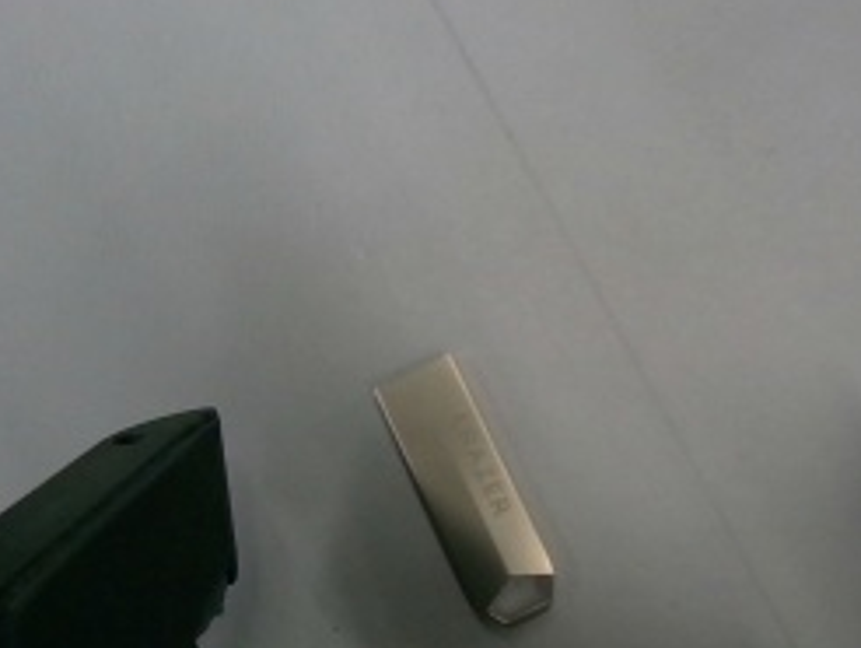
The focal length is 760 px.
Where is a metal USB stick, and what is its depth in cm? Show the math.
Pixel: (467, 495)
Opposite edges: (409, 372), (527, 618)
Span in pixels = √((527 − 409)² + (618 − 372)²) = 273 px
Actual span ≈ 3.9 cm
Distance from the camera = focal length × actual span / span in pixels = 760 × 3.9 / 273 = 10.9 cm
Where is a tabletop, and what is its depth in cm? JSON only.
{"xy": [771, 190], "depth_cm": 11.6}
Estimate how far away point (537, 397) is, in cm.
11.3
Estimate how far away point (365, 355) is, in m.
0.114
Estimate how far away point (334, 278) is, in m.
0.116
